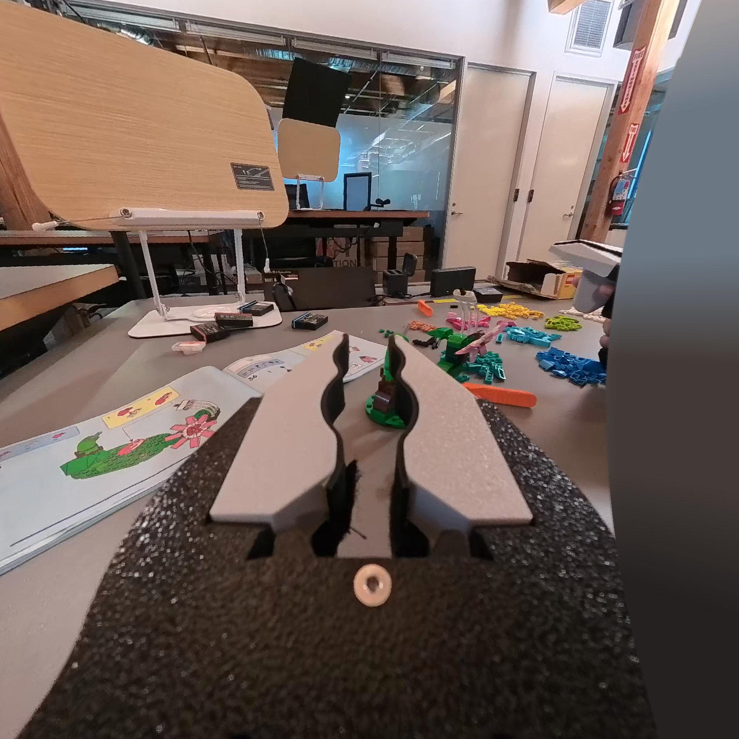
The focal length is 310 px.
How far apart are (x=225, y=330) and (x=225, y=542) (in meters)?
0.450

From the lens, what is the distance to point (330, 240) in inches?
154.11

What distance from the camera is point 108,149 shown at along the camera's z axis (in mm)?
401

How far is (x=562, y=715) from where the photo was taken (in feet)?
0.125

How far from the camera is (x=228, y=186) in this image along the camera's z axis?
507mm

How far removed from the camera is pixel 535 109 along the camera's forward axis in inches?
151.20

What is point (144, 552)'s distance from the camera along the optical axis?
0.188 feet

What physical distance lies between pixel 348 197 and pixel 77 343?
8.199 feet

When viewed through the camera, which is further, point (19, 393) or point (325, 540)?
point (19, 393)

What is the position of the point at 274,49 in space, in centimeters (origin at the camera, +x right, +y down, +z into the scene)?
(-93.6, -315.7, 306.9)

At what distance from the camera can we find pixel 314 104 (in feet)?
4.613

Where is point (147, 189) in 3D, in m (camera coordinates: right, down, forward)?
(-0.307, -0.249, 0.431)

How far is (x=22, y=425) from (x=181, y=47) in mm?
4589

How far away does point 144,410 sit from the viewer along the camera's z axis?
0.936 feet

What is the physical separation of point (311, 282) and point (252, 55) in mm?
3926

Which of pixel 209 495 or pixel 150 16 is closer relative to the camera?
pixel 209 495

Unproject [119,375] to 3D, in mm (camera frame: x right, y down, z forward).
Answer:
(-283, 7, 354)

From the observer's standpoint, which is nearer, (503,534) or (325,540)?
(503,534)

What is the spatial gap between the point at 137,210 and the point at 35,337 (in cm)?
23.5

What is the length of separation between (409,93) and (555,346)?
169.28 inches

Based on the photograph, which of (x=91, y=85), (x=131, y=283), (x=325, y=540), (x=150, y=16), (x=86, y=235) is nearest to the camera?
(x=325, y=540)

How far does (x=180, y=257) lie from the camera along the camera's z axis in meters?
1.609

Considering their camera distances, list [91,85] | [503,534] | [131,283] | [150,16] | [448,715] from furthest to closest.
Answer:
[150,16], [131,283], [91,85], [503,534], [448,715]
